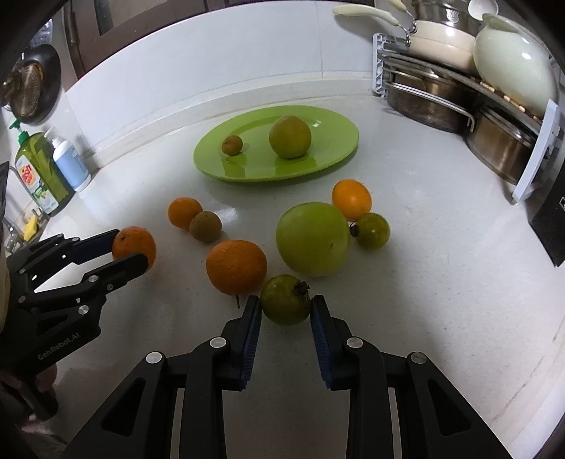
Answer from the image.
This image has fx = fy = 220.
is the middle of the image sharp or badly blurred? Reasonably sharp
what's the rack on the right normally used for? Storing pots and pans
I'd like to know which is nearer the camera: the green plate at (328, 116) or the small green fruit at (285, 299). small green fruit
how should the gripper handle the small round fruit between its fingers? Grip it gently so it doesn't bruise or roll away.
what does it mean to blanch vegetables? Boil briefly, then cool in ice water
